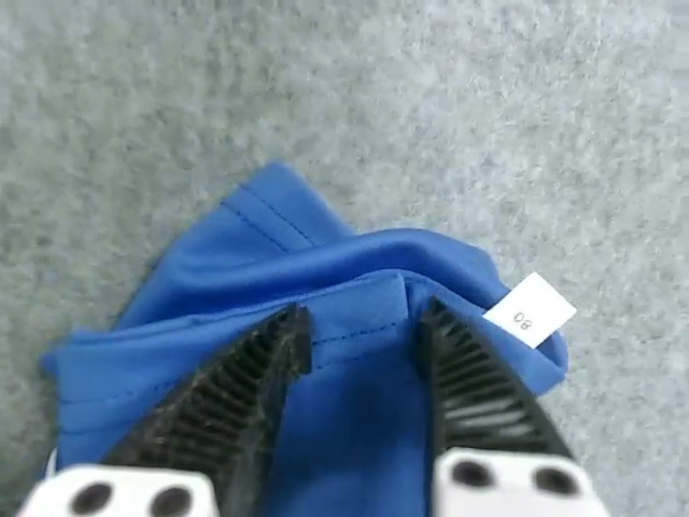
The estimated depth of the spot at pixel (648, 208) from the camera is 182 mm.
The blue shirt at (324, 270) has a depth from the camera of 130 mm.
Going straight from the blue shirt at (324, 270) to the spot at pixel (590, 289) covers 108 mm.
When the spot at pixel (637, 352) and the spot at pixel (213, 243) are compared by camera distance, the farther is the spot at pixel (637, 352).
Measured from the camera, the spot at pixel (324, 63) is 130 mm away.
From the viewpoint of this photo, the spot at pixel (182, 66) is 119 mm away.
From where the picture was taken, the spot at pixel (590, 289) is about 179 mm away.
